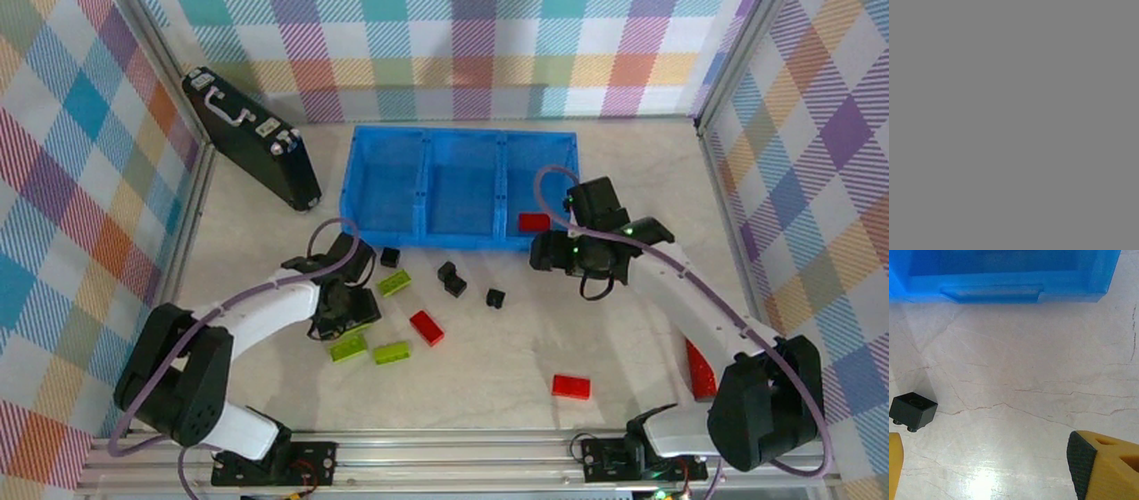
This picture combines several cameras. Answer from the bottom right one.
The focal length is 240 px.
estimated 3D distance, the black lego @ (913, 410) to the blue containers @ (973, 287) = 118 mm.
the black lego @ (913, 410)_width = 43 mm.
